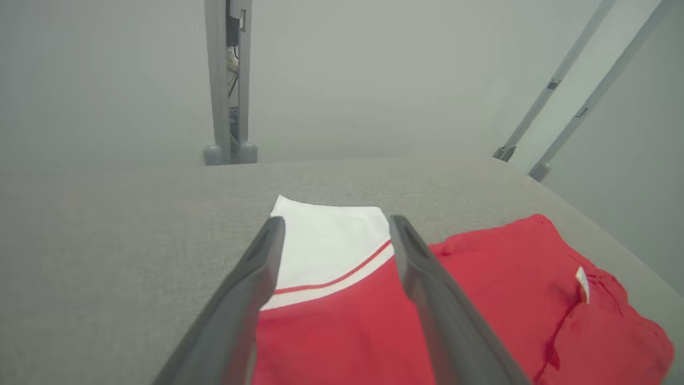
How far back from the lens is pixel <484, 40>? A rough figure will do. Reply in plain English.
Pixel <484, 40> has a depth from the camera of 0.66 meters.
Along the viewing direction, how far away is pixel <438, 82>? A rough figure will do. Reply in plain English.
The camera's distance to pixel <438, 82> comes out to 0.69 meters.
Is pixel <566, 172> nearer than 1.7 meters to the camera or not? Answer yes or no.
Yes.
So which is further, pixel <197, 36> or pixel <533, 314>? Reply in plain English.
Measured from the camera, the farther of pixel <197, 36> and pixel <533, 314> is pixel <197, 36>.
